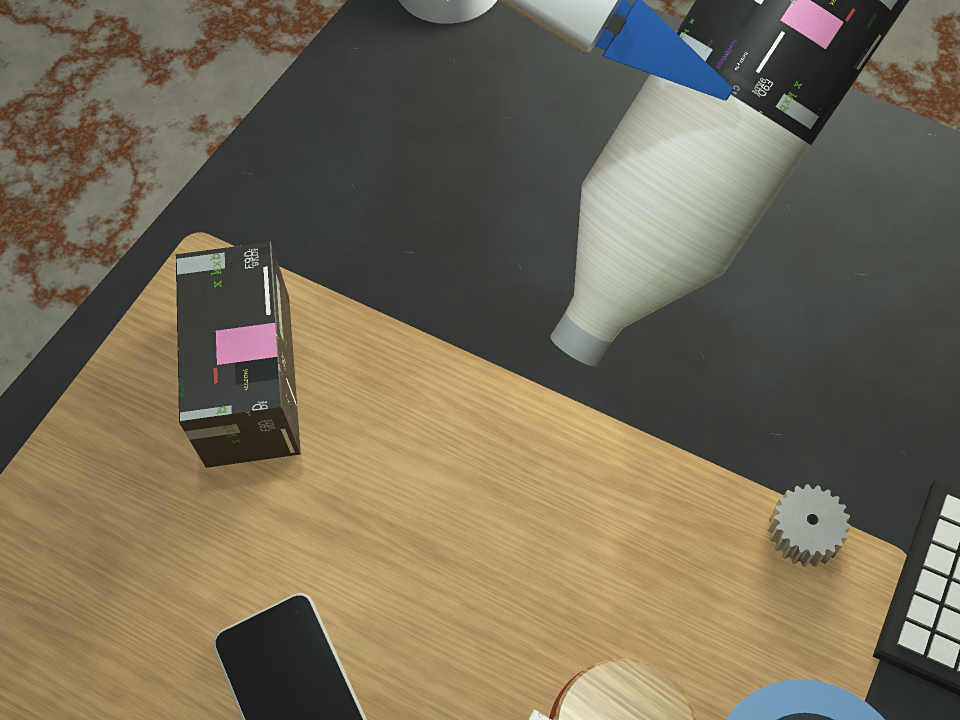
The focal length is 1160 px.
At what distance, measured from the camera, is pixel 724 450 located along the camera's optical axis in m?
0.81

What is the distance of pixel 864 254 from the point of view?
88.6cm

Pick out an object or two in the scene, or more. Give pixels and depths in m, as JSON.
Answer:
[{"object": "bottle", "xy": [709, 155], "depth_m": 0.555}]

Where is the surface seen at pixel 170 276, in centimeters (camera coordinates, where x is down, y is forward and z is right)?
(-6.4, 89.4, -23.8)

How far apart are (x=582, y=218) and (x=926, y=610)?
0.35 meters

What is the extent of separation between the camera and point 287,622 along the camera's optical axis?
0.75 m

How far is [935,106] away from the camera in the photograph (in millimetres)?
2024

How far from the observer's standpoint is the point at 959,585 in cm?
74.4

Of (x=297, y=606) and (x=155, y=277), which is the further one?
(x=155, y=277)

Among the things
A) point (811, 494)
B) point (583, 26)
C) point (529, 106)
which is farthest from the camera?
point (529, 106)

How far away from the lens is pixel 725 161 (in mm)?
556

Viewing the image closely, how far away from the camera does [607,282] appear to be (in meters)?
0.60

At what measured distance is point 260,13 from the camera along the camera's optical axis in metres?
2.17

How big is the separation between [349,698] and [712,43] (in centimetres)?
44.8

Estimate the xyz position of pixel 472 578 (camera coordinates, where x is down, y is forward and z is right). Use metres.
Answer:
(0.145, 0.773, -0.005)

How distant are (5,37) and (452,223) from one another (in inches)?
62.91

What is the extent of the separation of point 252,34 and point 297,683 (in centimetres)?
165.6
